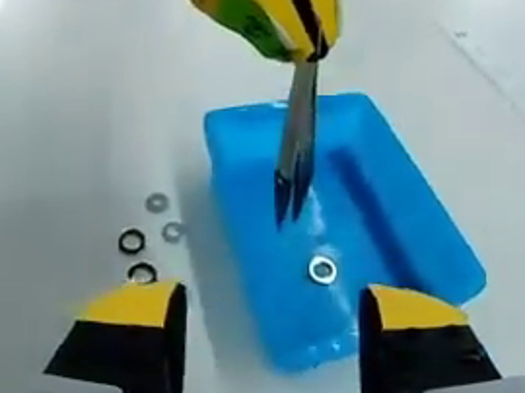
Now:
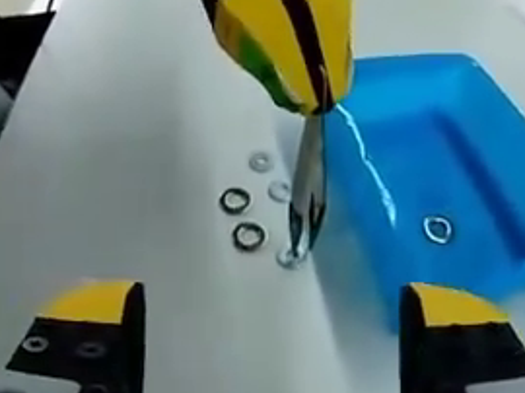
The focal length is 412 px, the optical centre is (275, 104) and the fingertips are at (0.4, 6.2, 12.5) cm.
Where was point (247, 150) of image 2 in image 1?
[145, 192]
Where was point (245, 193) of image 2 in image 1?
[141, 234]
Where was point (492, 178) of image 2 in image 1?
[385, 217]
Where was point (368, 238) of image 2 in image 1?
[249, 281]
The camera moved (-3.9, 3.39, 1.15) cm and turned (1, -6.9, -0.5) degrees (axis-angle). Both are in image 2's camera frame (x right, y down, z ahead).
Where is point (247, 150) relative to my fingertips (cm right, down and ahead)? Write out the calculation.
Same point in image 1: (145, 192)
Lens distortion: too large to triangulate
Depth by eye ≈ 27.2 cm
Right of the camera = (x − centre x) × depth ÷ focal length = (247 − 275) × 27.2 ÷ 412 = -1.8 cm
Down from the camera = (y − centre y) × depth ÷ focal length = (150 − 104) × 27.2 ÷ 412 = 3.0 cm
Offset = (right, down, depth) − fingertips = (-1.8, 3.0, 27.2) − (0.4, 6.2, 12.5) = (-2.2, -3.2, 14.7) cm
Between the fingers? no
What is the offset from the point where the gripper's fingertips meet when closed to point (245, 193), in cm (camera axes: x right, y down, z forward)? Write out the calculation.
Same point in image 1: (141, 234)
Lens distortion: too large to triangulate
Depth by eye ≈ 24.4 cm
Right of the camera = (x − centre x) × depth ÷ focal length = (245 − 275) × 24.4 ÷ 412 = -1.8 cm
Down from the camera = (y − centre y) × depth ÷ focal length = (193 − 104) × 24.4 ÷ 412 = 5.3 cm
Offset = (right, down, depth) − fingertips = (-1.8, 5.3, 24.4) − (0.4, 6.2, 12.5) = (-2.2, -0.9, 11.9) cm
Between the fingers? no
